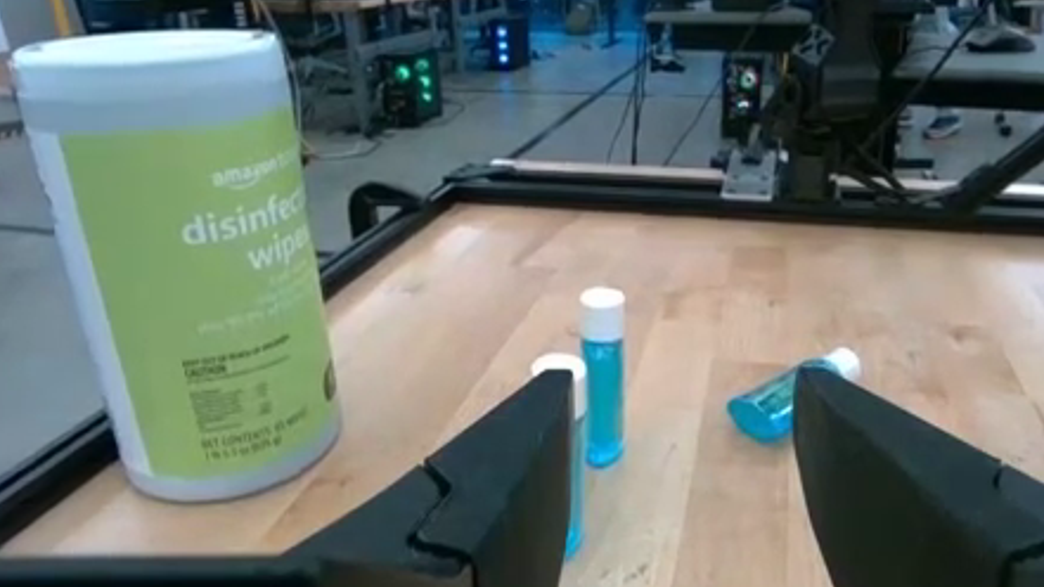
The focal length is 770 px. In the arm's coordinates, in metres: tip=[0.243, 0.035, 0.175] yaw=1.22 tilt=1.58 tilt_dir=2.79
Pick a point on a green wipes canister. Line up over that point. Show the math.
Green wipes canister: pixel (155, 107)
Going straight down, the gripper lands: below the picture
Offset right in the picture: about -0.196 m
Offset up in the picture: about 0.216 m
Picture right, in the arm's axes = (cos(yaw), sin(yaw)) = (cos(1.22), sin(1.22)) = (0.344, 0.939)
Picture up, in the arm's axes = (-sin(yaw), cos(yaw)) = (-0.939, 0.344)
Move = offset right * picture right + offset up * picture up = -0.196 * (0.344, 0.939) + 0.216 * (-0.939, 0.344) = (-0.270, -0.110) m
Target = tip + move = (0.243, 0.035) + (-0.270, -0.110) = (-0.027, -0.075) m
Distance to move = sqrt((-0.270)^2 + (-0.110)^2) = 0.292 m
Lined up before moving (within 0.02 m)? 0.292 >= 0.02, so no
